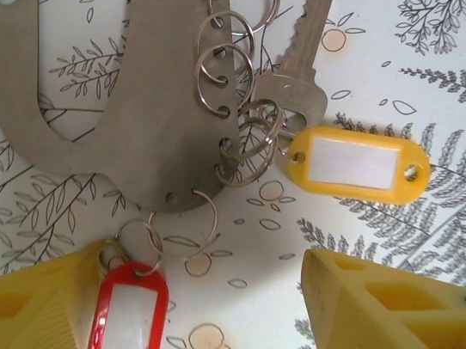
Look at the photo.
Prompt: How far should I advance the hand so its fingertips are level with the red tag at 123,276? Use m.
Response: 0.008 metres

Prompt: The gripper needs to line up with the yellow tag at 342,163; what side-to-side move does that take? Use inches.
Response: 1.9 inches to the right

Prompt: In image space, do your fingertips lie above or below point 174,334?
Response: above

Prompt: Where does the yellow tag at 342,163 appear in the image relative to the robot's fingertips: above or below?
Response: above

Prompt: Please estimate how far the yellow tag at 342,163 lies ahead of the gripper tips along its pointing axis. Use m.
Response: 0.027 metres

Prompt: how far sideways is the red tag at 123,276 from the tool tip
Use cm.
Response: 2.4 centimetres to the left

